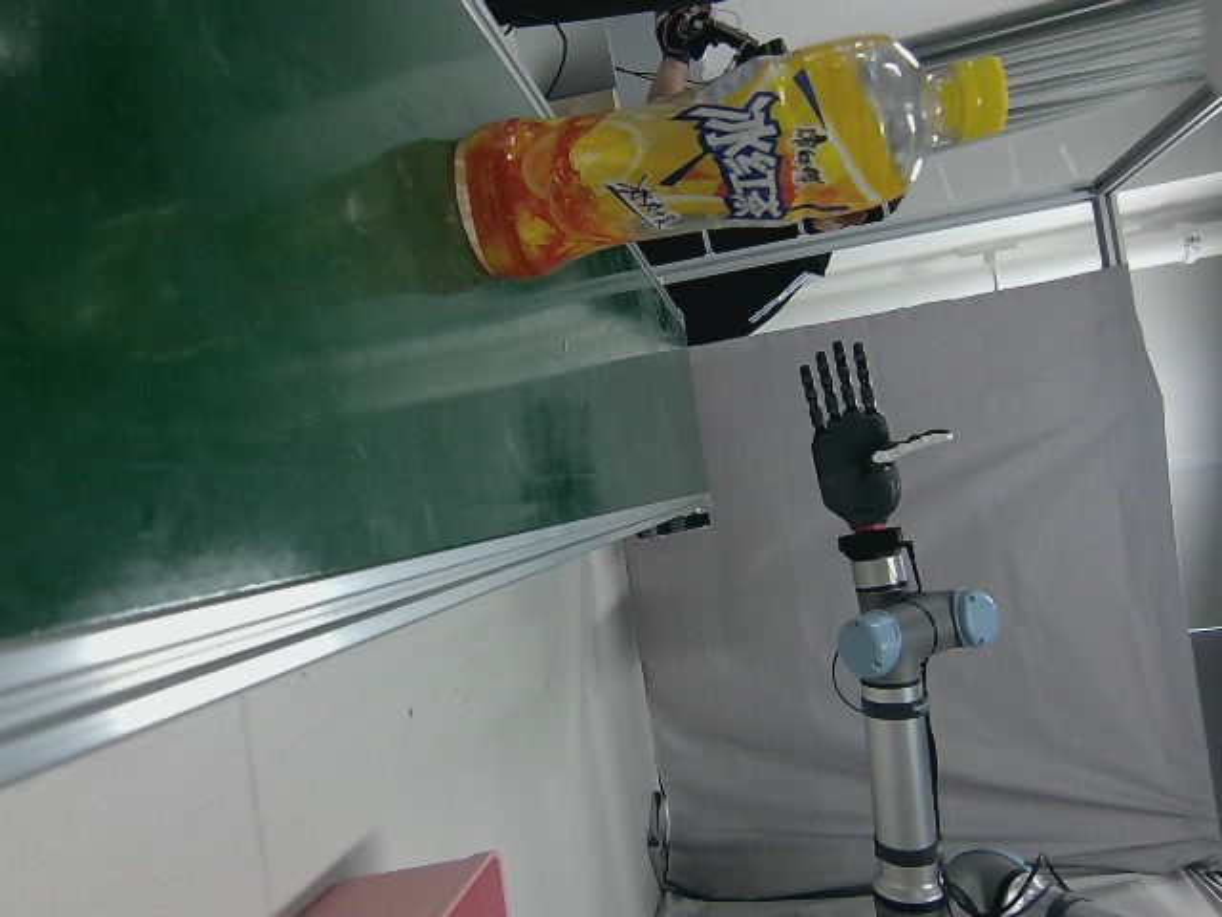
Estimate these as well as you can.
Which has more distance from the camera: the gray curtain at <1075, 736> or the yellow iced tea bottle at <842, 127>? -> gray curtain
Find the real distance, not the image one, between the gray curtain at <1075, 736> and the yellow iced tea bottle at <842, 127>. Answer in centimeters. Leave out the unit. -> 147.5
